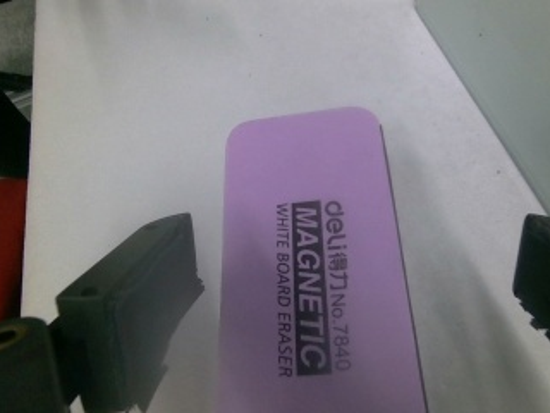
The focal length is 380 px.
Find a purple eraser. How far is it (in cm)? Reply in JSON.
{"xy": [320, 350], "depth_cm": 9.1}
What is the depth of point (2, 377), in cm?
5.0
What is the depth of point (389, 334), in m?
0.09
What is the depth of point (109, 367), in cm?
6.0
